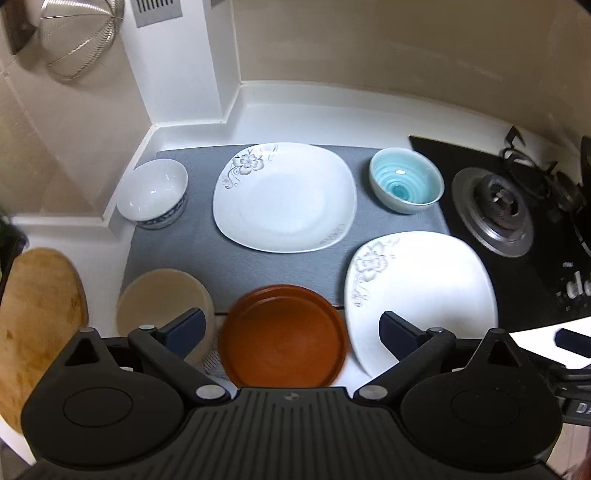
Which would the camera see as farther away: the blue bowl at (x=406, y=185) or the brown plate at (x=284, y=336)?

the blue bowl

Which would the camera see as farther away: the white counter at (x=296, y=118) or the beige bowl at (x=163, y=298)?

the white counter

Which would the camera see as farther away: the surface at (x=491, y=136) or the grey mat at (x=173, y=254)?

the surface at (x=491, y=136)

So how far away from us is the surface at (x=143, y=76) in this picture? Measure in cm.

34.0 centimetres

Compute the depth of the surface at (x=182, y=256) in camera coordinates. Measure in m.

0.364 metres

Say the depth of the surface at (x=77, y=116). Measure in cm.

24.6 centimetres

